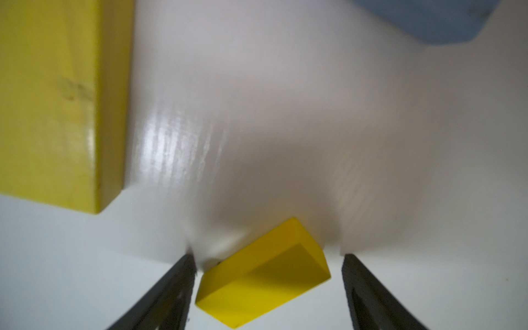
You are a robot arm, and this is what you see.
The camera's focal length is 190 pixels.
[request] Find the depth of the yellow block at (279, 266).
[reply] Approx. 0.08 m.
